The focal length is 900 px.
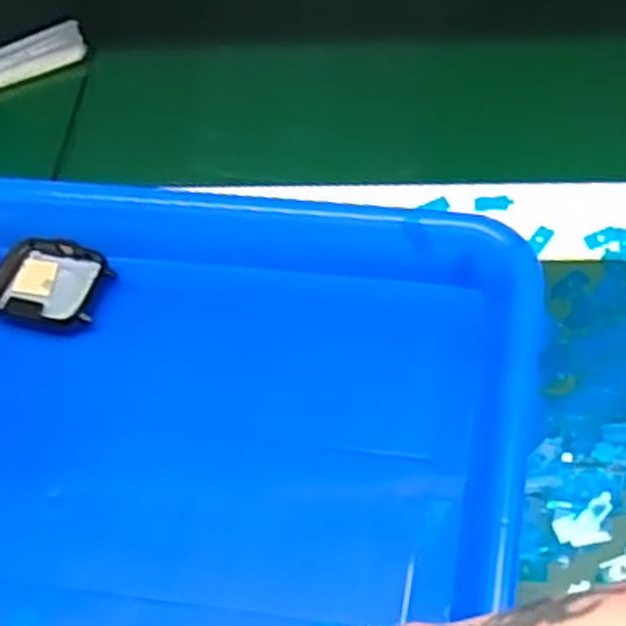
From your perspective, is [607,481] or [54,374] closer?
[607,481]

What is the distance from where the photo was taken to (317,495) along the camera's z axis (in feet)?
1.077

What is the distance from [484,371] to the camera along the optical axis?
320mm

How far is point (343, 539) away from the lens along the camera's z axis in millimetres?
316

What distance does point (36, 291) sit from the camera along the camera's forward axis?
384 millimetres

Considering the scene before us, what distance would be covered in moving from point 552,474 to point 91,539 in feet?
0.545

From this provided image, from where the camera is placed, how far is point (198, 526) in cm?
33.0

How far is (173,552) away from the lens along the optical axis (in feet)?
1.066

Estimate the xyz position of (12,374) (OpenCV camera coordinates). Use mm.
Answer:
(-117, 25, 370)

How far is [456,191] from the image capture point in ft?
1.274

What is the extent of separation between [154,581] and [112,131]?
0.224m

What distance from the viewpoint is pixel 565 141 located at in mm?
447

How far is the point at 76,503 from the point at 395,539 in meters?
0.119

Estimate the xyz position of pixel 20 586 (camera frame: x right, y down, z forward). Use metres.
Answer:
(-0.100, 0.095, 0.324)

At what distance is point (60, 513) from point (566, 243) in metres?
0.222

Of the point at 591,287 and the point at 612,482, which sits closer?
the point at 612,482

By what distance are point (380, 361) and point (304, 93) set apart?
160 millimetres

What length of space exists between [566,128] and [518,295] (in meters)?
0.156

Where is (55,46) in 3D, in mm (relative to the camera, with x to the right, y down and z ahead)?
(-126, -132, 469)

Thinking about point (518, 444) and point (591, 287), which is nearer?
point (518, 444)

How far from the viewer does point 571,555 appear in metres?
0.297
